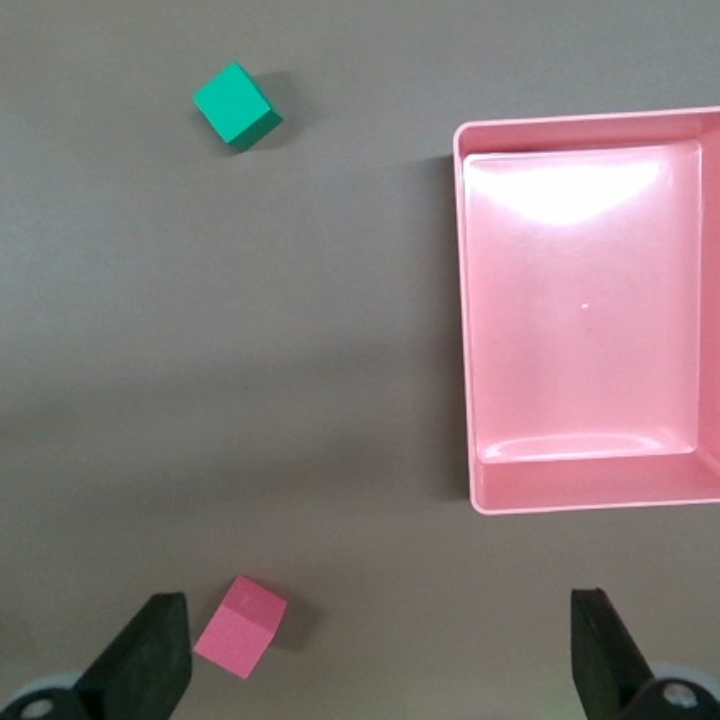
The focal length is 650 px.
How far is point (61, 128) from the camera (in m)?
0.60
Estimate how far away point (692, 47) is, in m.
0.57
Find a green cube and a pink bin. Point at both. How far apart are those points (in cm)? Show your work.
Green cube: at (230, 101), depth ≈ 54.2 cm
Pink bin: at (611, 227), depth ≈ 60.3 cm
Difference in the image plane ≈ 34.9 cm
Depth difference = 60.3 − 54.2 = 6.1 cm
Total distance = √(difference in the image plane² + depth difference²) = √(34.9² + 6.1²) = 35.4 cm
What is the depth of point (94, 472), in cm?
66.4
